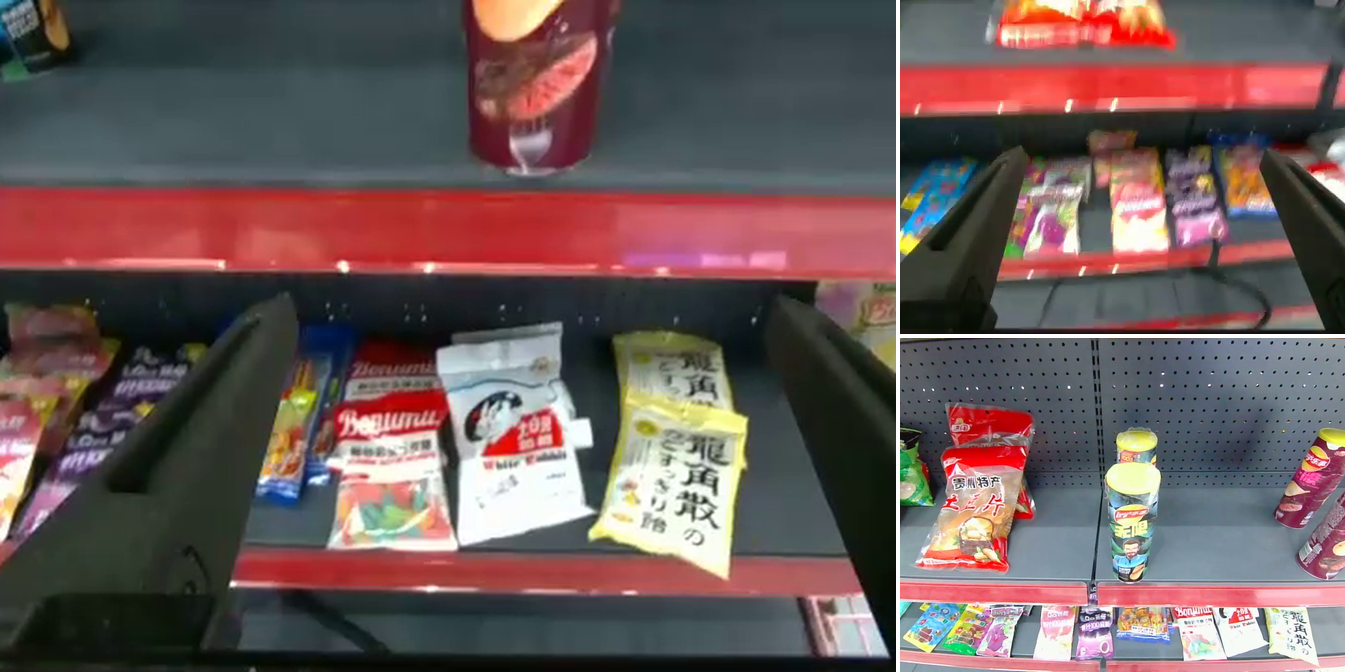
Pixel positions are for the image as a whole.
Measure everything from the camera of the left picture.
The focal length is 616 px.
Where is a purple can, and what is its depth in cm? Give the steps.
Position in the image: (536, 75)
Edges: (469, 88), (600, 88)
Span in the image = 600 − 469 = 131 px
Actual span ≈ 6.0 cm
Distance from the camera = focal length × actual span ÷ span in the image = 616 × 6.0 ÷ 131 = 28.2 cm
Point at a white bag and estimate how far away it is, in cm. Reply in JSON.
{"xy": [512, 448], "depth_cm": 64.0}
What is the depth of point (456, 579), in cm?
60.7
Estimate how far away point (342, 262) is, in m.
0.31
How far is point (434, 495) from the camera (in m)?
0.62
